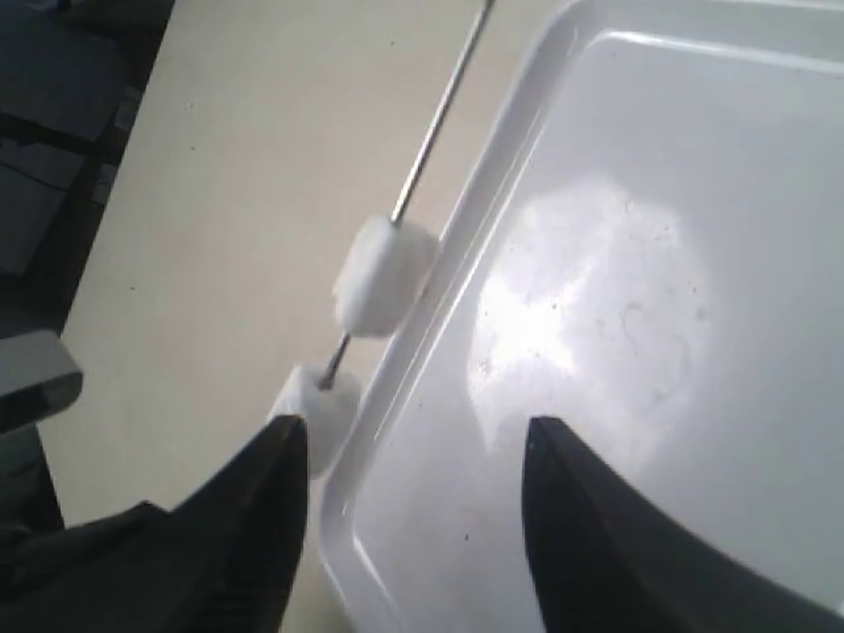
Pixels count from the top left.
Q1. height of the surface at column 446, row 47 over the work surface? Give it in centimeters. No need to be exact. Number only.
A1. 0

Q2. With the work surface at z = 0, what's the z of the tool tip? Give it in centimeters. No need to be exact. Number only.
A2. 10

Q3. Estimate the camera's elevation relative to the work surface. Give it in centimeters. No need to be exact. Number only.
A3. 18

